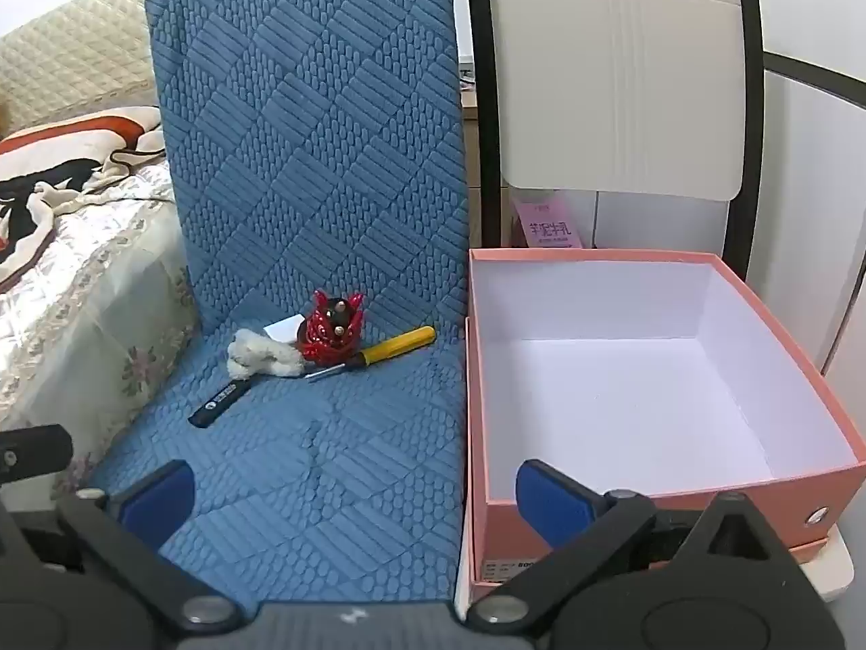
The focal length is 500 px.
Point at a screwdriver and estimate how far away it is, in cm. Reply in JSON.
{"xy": [421, 337], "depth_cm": 58.4}
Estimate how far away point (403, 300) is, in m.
0.591
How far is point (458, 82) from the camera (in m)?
0.444
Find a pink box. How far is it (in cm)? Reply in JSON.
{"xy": [643, 370], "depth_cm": 49.9}
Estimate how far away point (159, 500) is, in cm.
10.7
